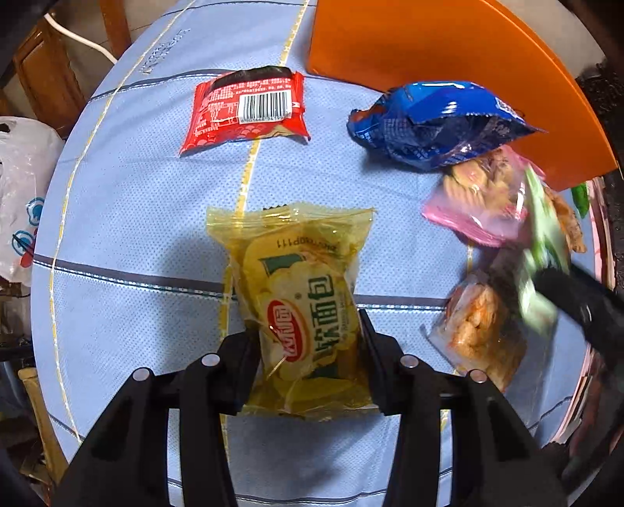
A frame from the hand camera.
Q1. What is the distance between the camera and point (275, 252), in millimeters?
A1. Maybe 87 millimeters.

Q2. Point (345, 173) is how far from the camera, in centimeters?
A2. Looks like 14.6 centimeters.

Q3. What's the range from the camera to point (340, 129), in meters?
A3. Its depth is about 0.149 meters.

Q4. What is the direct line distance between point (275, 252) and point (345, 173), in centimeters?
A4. 8.7 centimeters

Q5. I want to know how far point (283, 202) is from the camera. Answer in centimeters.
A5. About 14.0 centimeters from the camera.

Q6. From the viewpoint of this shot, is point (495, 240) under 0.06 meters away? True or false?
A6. False

